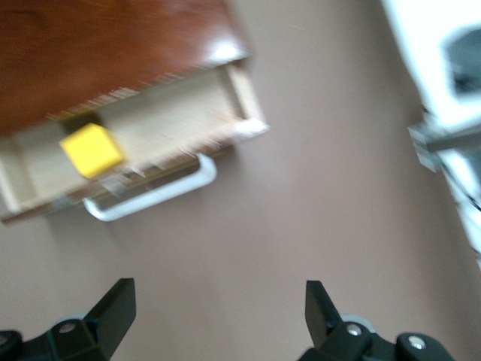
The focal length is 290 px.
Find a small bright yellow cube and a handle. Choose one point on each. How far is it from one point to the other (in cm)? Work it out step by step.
Small bright yellow cube: pixel (91, 148), depth: about 35.3 cm
Handle: pixel (206, 174), depth: about 48.9 cm
Gap across the image: about 12.8 cm
Depth gap = 48.9 - 35.3 = 13.6 cm
Straight-line distance = sqrt(gap across the image^2 + depth gap^2) = sqrt(12.8^2 + 13.6^2) = 18.7 cm
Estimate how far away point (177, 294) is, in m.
0.53
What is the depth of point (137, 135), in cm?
41.4
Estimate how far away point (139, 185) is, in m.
0.53
